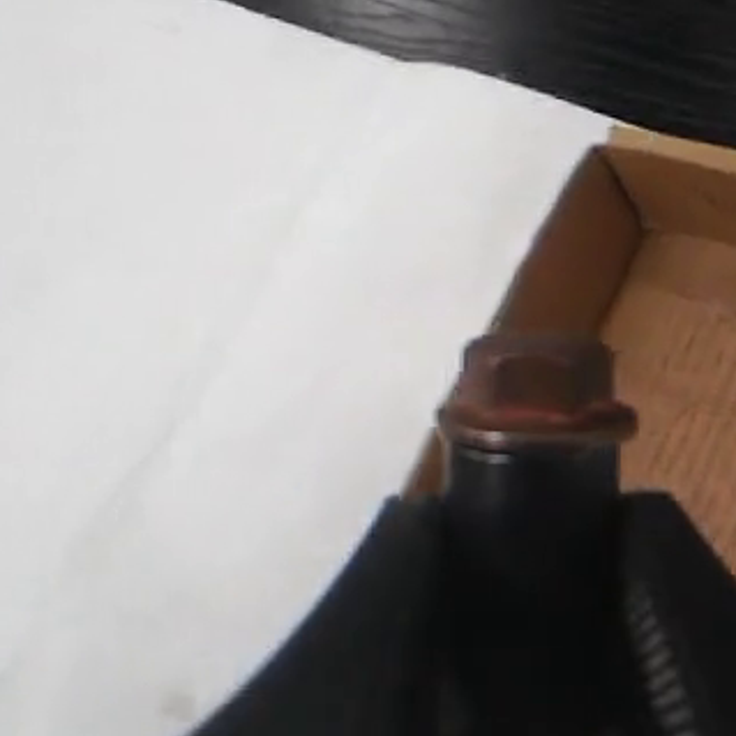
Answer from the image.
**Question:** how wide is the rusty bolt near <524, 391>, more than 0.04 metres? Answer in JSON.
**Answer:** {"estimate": false}

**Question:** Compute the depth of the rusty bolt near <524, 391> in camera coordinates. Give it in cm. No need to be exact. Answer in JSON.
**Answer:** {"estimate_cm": 11}

